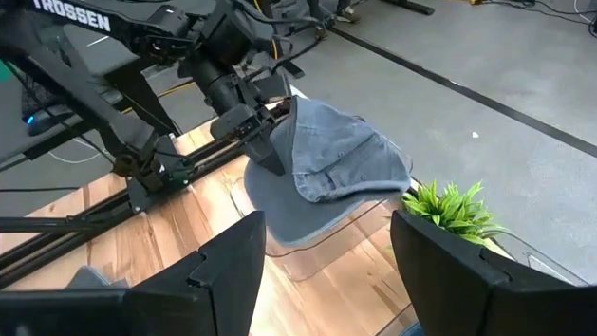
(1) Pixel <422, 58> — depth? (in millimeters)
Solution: 2289mm
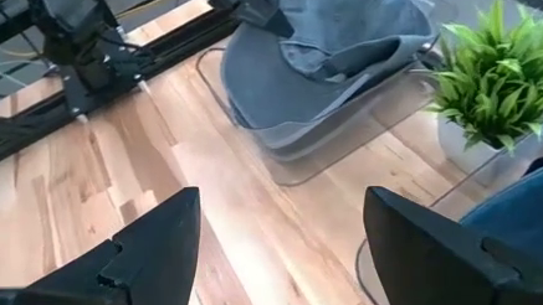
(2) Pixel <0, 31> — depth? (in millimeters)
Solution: 830mm
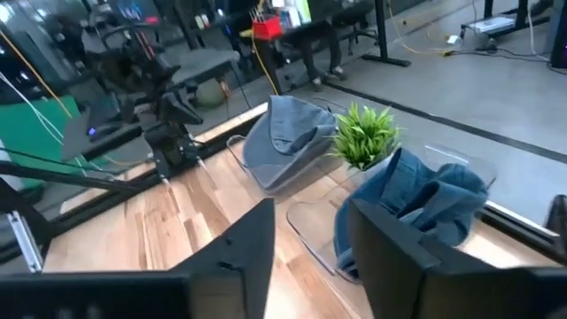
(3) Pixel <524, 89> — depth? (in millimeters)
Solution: 2127mm
